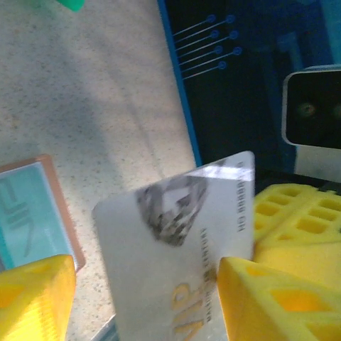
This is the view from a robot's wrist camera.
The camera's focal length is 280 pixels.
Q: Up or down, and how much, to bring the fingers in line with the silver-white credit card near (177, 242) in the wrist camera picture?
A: 1.8 cm up.
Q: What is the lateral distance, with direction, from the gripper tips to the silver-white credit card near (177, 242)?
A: 0.9 cm to the right.
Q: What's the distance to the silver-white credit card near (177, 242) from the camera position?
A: 8.0 cm.
